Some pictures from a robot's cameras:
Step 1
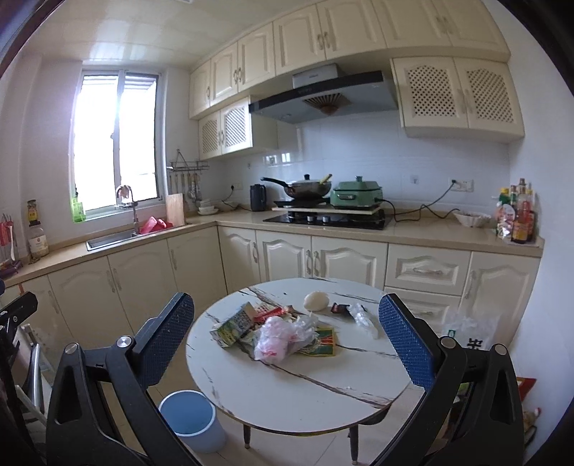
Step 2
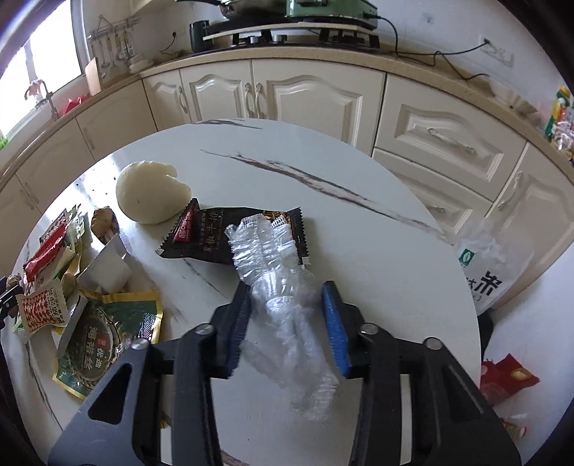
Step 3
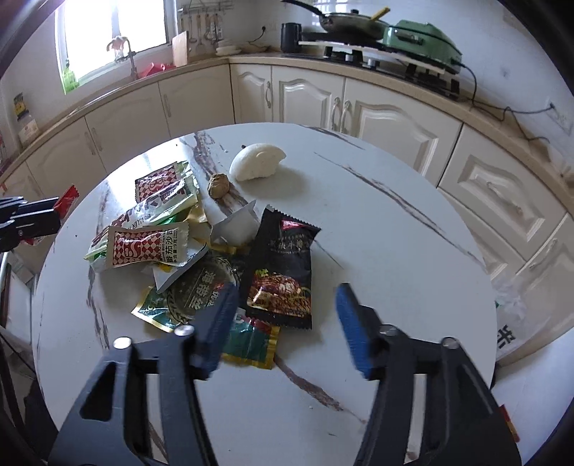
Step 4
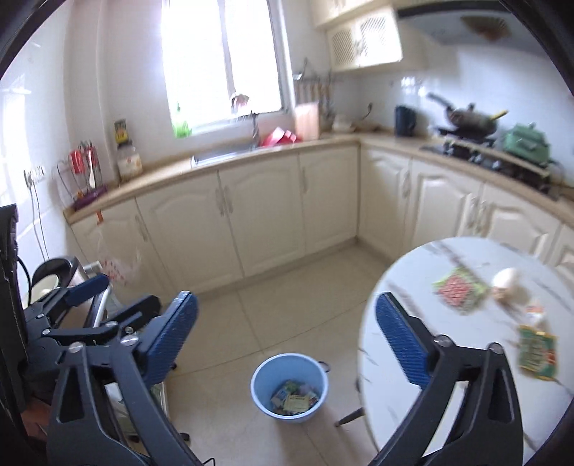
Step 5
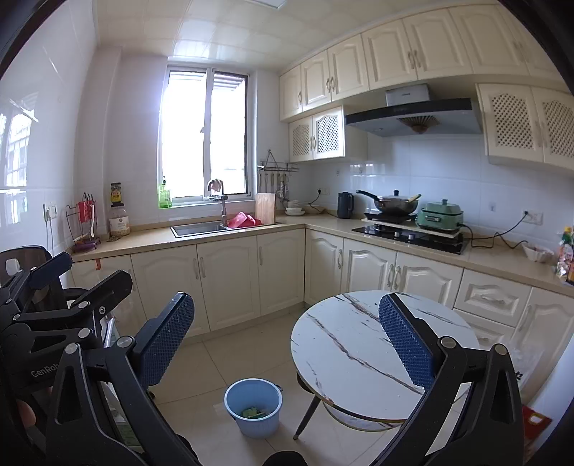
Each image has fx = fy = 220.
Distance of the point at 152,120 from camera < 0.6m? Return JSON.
{"estimate": false}
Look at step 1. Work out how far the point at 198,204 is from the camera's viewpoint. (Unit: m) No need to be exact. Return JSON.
{"estimate_m": 2.1}
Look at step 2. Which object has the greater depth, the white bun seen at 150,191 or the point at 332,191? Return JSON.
{"estimate": "point at 332,191"}
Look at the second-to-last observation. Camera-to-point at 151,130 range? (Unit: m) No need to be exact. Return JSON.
{"estimate_m": 1.3}
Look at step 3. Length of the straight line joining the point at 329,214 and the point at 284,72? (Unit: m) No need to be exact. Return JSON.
{"estimate_m": 0.9}
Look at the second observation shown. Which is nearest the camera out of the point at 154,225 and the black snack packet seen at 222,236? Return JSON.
{"estimate": "black snack packet seen at 222,236"}
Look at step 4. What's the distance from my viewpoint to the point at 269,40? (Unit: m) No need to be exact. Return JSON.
{"estimate_m": 1.4}
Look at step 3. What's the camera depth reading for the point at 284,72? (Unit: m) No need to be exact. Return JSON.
{"estimate_m": 0.8}
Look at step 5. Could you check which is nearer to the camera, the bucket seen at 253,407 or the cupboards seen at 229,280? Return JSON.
{"estimate": "bucket"}
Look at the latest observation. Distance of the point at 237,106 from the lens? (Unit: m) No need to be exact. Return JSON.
{"estimate_m": 2.1}
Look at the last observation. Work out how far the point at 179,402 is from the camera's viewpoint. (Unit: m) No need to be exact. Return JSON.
{"estimate_m": 0.9}
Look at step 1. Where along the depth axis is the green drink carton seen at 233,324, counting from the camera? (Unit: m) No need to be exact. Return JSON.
{"estimate_m": 0.4}
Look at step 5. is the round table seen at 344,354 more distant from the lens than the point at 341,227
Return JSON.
{"estimate": false}
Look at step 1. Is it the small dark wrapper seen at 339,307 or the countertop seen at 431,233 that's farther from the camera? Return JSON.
{"estimate": "countertop"}
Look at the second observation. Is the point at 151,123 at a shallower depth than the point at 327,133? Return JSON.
{"estimate": false}
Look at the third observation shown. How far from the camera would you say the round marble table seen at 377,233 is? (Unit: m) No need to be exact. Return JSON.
{"estimate_m": 0.2}
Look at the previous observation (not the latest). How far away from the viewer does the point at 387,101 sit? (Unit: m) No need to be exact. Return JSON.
{"estimate_m": 1.5}
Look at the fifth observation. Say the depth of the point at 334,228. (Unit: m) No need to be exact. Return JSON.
{"estimate_m": 1.6}
